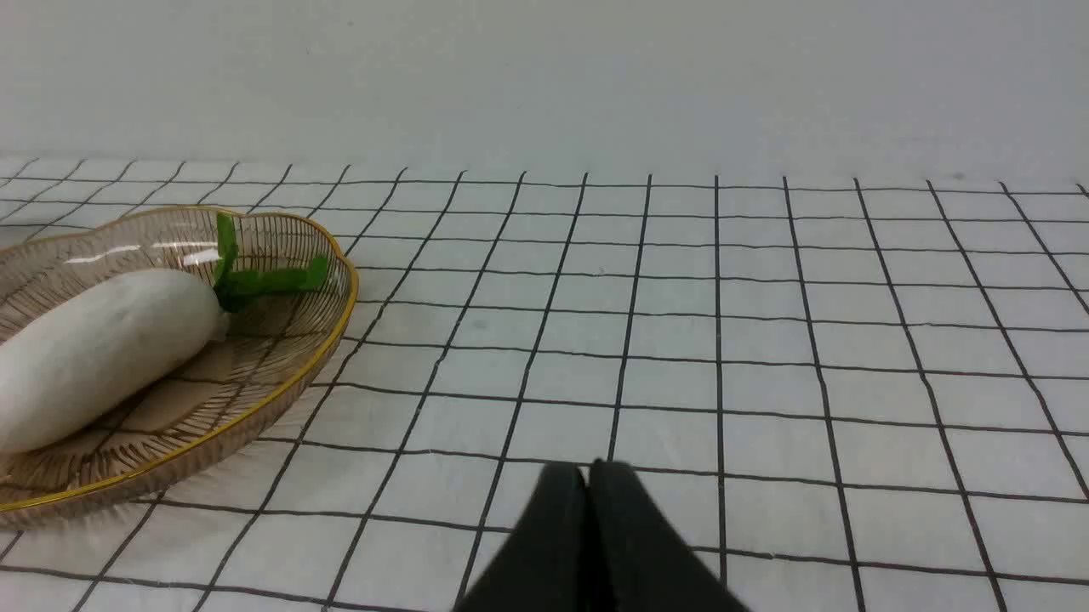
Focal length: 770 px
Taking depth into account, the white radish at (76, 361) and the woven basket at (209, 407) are 60 millimetres apart.
